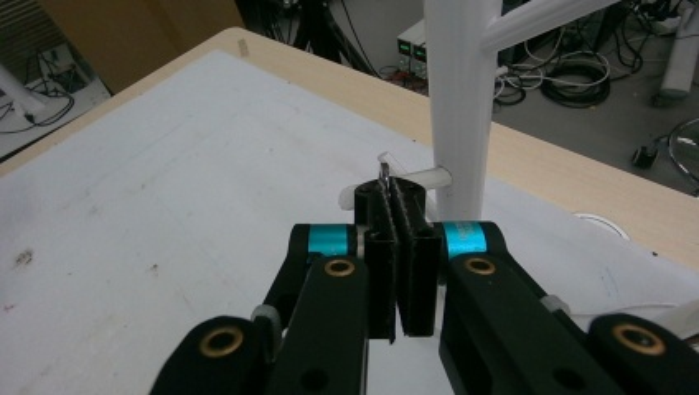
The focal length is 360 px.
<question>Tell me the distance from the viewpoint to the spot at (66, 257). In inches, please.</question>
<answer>Its depth is about 13.3 in.</answer>
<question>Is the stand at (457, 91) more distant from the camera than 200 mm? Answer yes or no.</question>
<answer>No</answer>
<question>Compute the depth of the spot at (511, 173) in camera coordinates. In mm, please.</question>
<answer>It's 313 mm away.</answer>
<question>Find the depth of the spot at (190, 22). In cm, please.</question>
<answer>Around 167.7 cm.</answer>
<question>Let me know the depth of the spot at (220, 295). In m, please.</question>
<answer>Depth: 0.279 m.</answer>
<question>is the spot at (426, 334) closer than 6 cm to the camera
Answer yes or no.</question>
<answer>No</answer>
